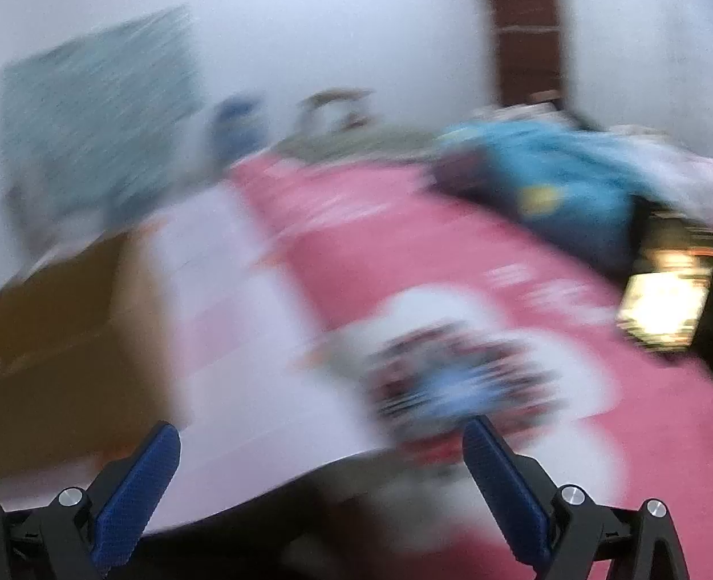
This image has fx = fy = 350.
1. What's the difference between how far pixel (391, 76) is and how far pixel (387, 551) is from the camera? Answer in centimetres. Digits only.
203
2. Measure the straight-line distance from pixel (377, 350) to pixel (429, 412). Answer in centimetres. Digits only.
7
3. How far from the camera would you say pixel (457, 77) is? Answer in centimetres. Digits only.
242
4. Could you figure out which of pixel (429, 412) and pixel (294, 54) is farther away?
pixel (294, 54)
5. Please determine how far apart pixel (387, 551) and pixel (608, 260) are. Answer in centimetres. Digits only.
40
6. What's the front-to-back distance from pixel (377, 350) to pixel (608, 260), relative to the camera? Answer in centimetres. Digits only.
9
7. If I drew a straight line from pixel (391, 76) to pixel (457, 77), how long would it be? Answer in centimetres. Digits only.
64
